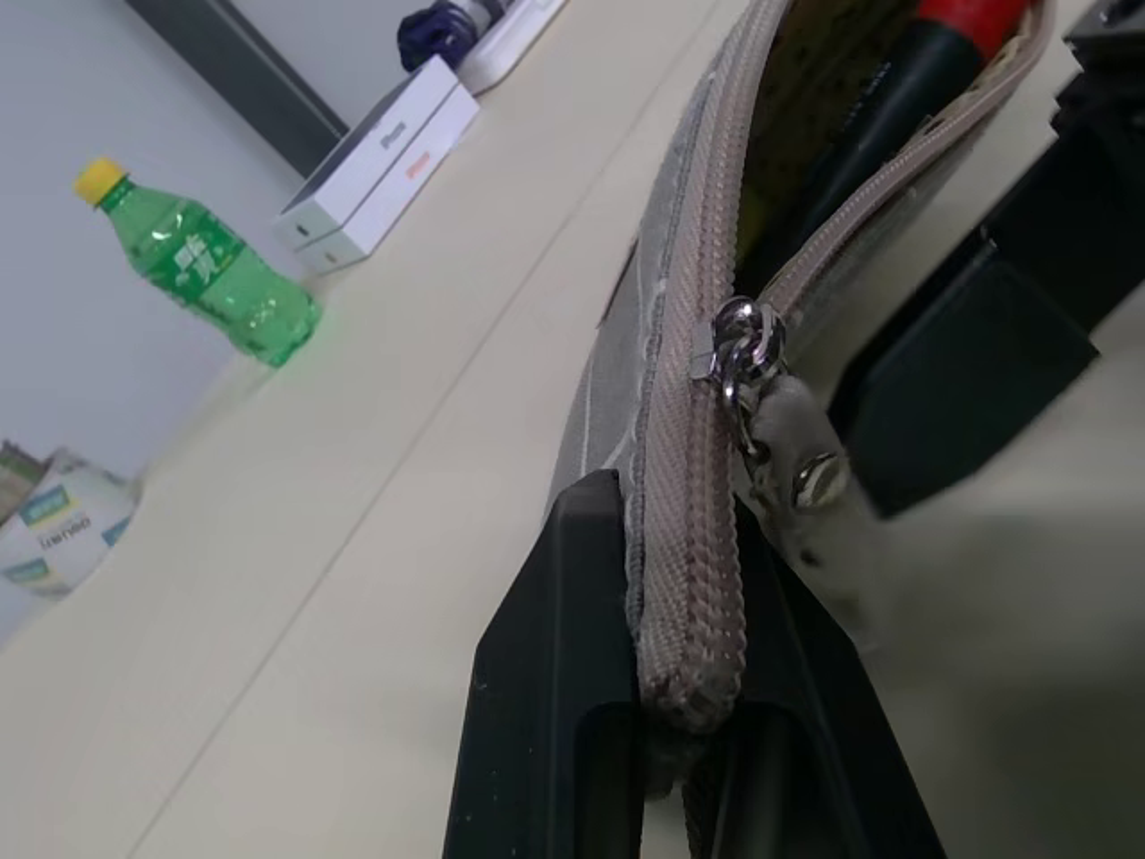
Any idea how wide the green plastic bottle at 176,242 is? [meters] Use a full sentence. A grasp on the green plastic bottle at 176,242 requires a jaw opening of about 0.056 meters.
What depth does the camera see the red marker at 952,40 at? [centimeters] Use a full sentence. In camera coordinates, the red marker at 952,40 has a depth of 10.4 centimeters.
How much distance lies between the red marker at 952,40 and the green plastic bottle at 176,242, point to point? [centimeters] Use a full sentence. As the crow flies, the red marker at 952,40 to the green plastic bottle at 176,242 is 45.3 centimeters.
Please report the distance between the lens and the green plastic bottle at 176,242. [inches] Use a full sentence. The depth of the green plastic bottle at 176,242 is 17.2 inches.
